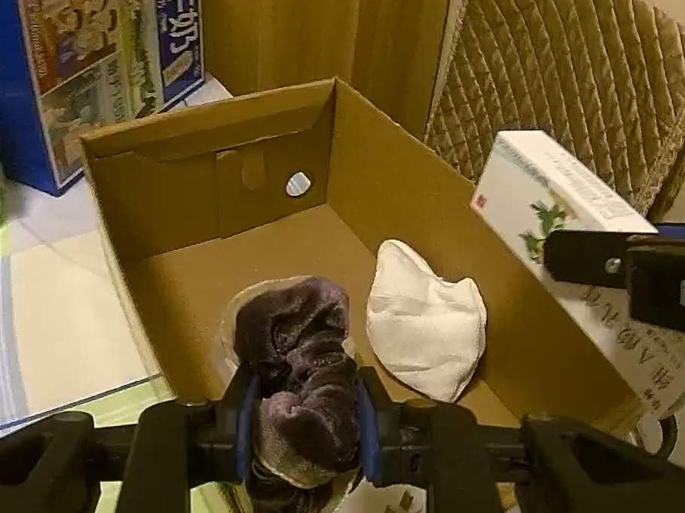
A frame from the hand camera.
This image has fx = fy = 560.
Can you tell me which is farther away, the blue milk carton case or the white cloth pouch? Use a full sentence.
When the blue milk carton case and the white cloth pouch are compared by camera distance, the farther is the blue milk carton case.
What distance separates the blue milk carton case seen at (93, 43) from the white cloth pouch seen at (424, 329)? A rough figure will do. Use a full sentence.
A straight line from the blue milk carton case to the white cloth pouch would be 400 millimeters long.
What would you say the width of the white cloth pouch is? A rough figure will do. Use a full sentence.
The real width of the white cloth pouch is roughly 85 millimeters.
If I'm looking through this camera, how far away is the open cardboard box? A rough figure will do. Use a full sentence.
Along the camera's viewing axis, the open cardboard box is 399 millimeters out.
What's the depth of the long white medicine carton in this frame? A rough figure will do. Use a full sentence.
The long white medicine carton has a depth from the camera of 200 millimeters.
